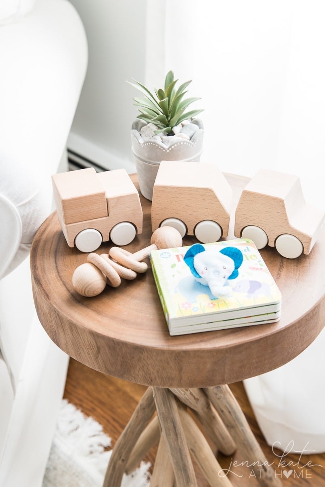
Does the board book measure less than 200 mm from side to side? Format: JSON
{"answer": true}

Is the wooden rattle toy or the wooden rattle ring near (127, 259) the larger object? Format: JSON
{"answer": "wooden rattle toy"}

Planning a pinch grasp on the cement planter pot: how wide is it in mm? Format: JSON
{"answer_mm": 104}

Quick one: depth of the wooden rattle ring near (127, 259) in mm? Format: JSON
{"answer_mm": 912}

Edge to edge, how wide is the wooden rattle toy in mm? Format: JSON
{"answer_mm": 43}

